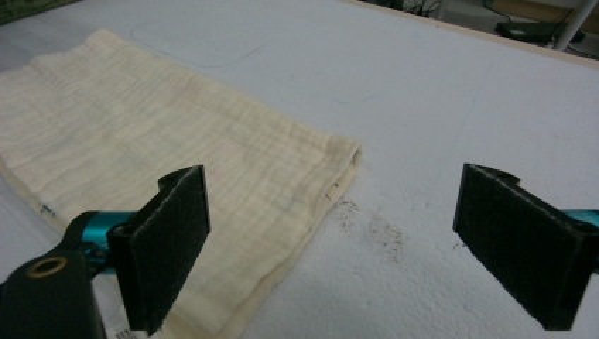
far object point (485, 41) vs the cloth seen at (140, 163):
point (485, 41)
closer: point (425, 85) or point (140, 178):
point (140, 178)
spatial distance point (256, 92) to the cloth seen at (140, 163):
109 mm
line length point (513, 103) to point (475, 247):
226 mm
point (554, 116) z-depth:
246 mm
